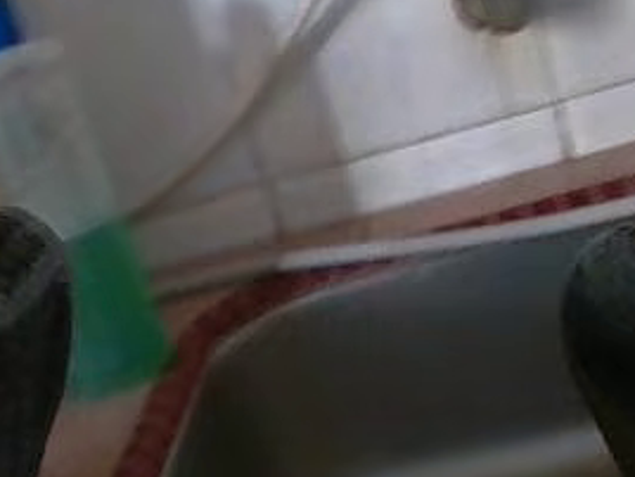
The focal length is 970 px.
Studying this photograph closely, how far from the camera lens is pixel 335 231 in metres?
0.61

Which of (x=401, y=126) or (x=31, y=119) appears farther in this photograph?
(x=401, y=126)

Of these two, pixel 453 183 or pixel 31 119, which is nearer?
pixel 31 119

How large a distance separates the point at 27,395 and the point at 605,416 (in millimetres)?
58

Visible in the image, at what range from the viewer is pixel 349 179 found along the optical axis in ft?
2.02

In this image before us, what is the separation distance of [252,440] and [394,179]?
0.20m

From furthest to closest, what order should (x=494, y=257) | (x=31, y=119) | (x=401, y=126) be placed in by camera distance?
(x=401, y=126) → (x=494, y=257) → (x=31, y=119)

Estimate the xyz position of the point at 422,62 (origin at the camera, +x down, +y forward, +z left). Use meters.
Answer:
(-0.108, 0.591, -0.064)

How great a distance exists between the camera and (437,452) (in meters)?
0.57

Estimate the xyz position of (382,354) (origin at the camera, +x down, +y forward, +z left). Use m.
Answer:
(0.066, 0.554, -0.036)

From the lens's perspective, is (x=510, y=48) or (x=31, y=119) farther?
(x=510, y=48)

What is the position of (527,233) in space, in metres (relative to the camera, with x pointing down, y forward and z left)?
(-0.003, 0.529, -0.112)

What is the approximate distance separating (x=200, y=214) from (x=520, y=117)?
21.3cm

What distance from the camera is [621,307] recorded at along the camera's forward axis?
97mm

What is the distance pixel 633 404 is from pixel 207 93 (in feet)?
1.75

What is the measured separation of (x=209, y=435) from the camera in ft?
1.54

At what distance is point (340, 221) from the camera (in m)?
0.62

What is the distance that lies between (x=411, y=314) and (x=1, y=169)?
0.790 ft

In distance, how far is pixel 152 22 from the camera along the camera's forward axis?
0.59 meters

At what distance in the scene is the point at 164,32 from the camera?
0.59 m

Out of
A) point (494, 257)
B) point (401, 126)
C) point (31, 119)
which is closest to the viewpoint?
point (31, 119)

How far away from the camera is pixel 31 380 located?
0.08 metres

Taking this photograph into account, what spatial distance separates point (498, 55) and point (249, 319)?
0.22 metres
